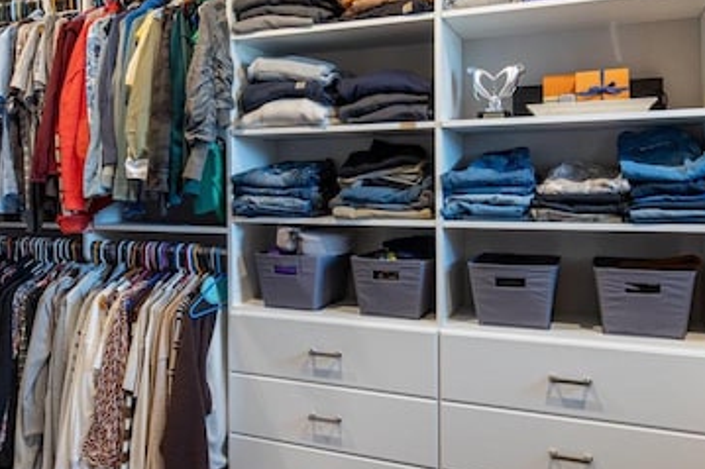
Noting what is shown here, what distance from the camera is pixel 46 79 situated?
2179 mm

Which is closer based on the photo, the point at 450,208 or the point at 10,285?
the point at 450,208

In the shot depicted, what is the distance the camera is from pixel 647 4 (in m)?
1.78

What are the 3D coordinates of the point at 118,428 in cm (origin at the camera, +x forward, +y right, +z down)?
(208, -78, 64)

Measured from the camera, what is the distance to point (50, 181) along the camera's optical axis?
221 cm

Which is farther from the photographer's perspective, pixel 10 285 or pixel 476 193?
pixel 10 285

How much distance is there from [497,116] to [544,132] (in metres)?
0.30

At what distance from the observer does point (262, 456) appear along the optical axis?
2.15m

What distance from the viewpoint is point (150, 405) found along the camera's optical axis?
2069mm

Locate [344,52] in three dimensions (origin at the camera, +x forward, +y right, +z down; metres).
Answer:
(2.32, -0.03, -0.70)

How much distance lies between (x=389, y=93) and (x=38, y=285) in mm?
1510

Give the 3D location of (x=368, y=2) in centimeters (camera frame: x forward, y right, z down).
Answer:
(194, 5, -75)

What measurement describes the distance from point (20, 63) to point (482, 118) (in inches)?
65.7

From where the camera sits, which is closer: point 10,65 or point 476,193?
point 476,193

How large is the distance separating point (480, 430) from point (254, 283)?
93 centimetres

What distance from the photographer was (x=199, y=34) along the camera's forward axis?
79.6 inches

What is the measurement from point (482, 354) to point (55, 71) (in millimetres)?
1751

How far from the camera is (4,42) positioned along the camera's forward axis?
2.24 m

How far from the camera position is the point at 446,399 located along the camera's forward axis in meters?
1.92

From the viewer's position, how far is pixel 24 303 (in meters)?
2.27

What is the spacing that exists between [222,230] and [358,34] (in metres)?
0.85
